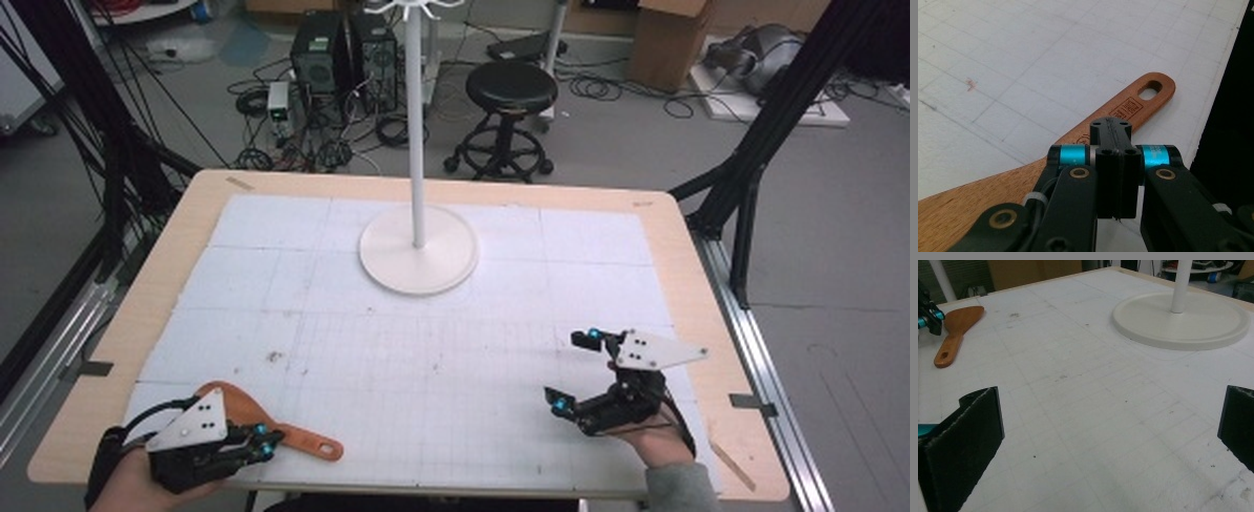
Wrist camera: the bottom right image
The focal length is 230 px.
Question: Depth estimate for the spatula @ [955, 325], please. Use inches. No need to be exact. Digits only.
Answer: 16

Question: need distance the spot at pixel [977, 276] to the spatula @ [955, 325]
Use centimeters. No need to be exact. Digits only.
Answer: 212

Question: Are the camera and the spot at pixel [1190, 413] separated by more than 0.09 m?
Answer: Yes

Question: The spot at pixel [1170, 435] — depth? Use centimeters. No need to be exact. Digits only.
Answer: 19

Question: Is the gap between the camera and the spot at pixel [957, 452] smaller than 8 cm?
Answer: Yes

